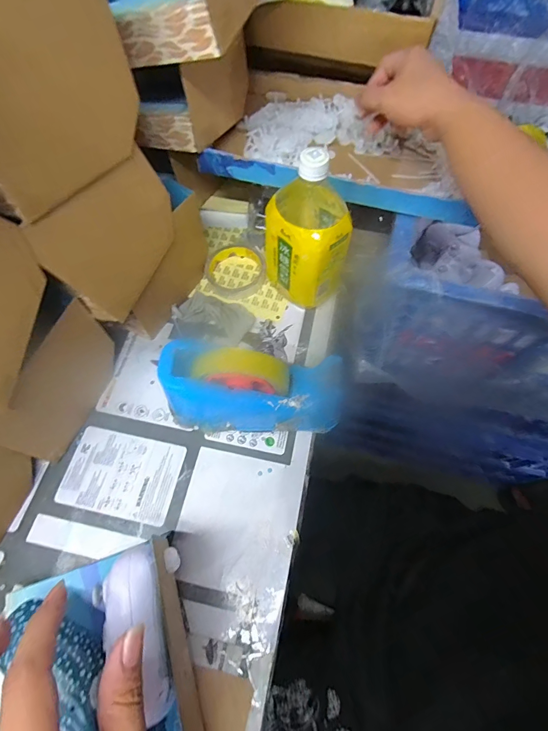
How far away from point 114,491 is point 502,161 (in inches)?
20.31

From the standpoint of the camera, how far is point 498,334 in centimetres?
46.5

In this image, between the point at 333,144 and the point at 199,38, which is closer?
the point at 199,38

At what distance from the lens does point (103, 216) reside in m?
0.347

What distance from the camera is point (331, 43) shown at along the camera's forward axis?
472 mm

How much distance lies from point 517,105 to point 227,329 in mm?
1002

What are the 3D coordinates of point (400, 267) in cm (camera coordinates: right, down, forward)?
(14.8, -11.6, 41.6)

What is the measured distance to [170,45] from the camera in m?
0.338

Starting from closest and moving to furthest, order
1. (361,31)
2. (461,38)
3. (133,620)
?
(133,620), (361,31), (461,38)

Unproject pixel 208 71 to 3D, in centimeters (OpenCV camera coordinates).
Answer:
(-7.4, -33.2, 39.9)

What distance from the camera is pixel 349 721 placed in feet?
1.405

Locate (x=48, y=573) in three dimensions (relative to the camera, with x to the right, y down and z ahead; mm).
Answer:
(-235, 218, 370)

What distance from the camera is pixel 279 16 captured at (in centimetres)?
46.4

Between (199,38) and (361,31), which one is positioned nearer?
(199,38)

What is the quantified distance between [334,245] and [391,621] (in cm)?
43.6

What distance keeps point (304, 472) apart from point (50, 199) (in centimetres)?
36.4

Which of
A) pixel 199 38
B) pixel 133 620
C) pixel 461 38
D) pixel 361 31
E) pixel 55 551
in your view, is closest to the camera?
pixel 133 620

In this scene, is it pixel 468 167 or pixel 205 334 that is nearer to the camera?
pixel 468 167

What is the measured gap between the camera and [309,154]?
34.6 centimetres

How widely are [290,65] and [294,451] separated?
0.544 metres

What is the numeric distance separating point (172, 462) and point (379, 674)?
330mm

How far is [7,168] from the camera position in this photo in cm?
25.7

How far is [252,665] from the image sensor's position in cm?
33.8
